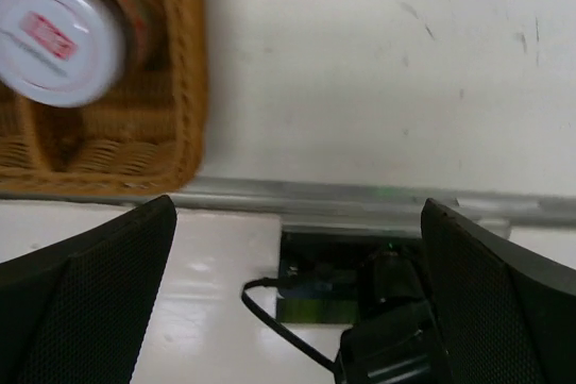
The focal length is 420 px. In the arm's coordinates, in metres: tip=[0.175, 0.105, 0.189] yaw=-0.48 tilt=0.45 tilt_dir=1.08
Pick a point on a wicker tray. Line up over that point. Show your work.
Wicker tray: pixel (134, 142)
Spot straight below the gripper: (306, 82)
Gap right in the image ≈ -0.132 m
Gap up in the image ≈ -0.044 m
Image right, in the arm's axes = (cos(yaw), sin(yaw)) = (cos(-0.48), sin(-0.48)) = (0.887, -0.462)
Image up, in the arm's axes = (-sin(yaw), cos(yaw)) = (0.462, 0.887)
Move = gap right × image right + gap up × image up = -0.132 × (0.887, -0.462) + (-0.044) × (0.462, 0.887) = (-0.137, 0.022) m
Goal = tip + move = (0.175, 0.105) + (-0.137, 0.022) = (0.038, 0.127) m
Length of the move = √((-0.137)² + 0.022²) = 0.139 m
Lined up before moving (within 0.02 m)? 0.139 ≥ 0.02, so no
